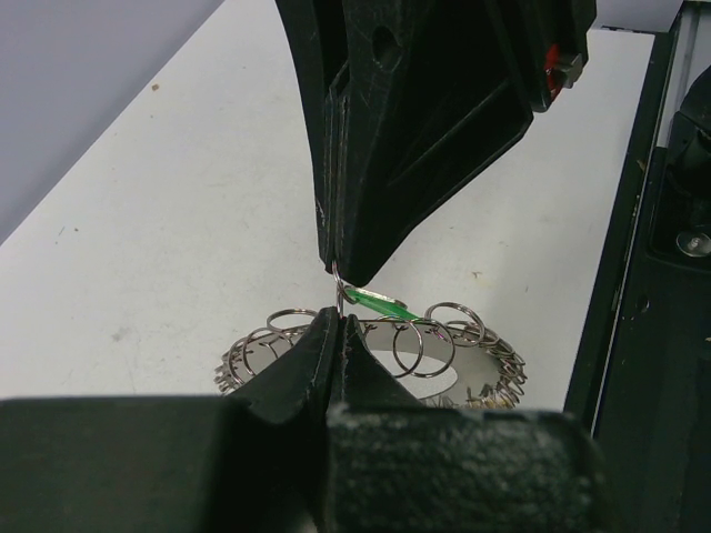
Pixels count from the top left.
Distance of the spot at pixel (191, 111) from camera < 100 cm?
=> Yes
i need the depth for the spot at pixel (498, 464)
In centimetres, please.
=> 3.1 cm
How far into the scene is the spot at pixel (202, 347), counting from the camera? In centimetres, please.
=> 45.4 cm
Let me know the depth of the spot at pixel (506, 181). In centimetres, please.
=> 49.2 cm
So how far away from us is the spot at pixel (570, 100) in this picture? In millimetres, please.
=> 535 mm
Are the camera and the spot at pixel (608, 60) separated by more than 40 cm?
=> Yes
